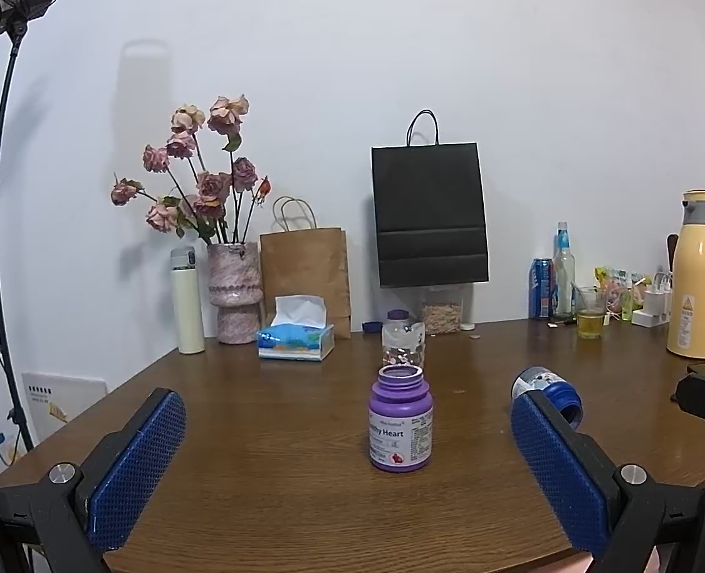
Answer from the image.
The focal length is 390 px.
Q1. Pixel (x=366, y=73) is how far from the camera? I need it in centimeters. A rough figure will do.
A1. 92

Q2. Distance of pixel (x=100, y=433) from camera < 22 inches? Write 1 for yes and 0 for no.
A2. 1

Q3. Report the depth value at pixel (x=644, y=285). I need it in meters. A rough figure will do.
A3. 0.87

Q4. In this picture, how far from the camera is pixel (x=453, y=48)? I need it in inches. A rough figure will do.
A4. 36

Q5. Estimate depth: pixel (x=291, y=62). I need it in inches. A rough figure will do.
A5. 36

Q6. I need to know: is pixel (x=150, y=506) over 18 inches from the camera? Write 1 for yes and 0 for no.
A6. 0

